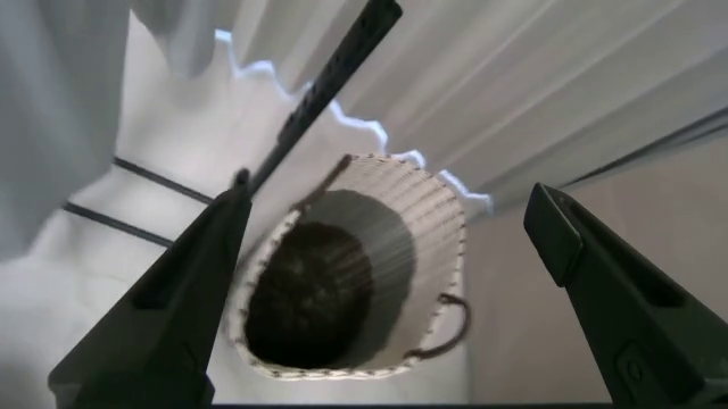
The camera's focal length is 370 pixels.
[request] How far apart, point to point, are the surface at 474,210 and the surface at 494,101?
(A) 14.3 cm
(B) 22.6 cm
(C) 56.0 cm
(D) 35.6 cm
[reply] C
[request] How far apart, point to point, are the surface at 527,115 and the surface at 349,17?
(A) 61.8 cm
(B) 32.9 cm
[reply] A
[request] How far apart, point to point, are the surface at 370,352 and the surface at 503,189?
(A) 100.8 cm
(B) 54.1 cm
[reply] A
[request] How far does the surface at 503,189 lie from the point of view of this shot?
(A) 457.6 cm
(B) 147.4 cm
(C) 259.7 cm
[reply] B
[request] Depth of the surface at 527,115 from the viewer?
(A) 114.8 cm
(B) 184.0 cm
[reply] A
